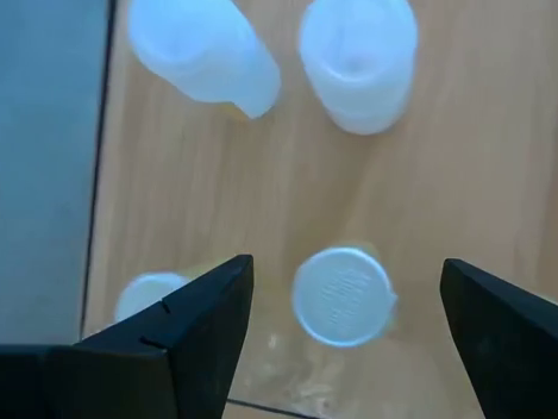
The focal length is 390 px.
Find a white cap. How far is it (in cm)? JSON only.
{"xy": [343, 295], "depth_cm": 10.3}
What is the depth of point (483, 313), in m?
0.083
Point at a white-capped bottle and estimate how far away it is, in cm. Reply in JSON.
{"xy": [359, 31], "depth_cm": 10.1}
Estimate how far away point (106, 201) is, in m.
0.179
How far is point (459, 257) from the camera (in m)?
0.156
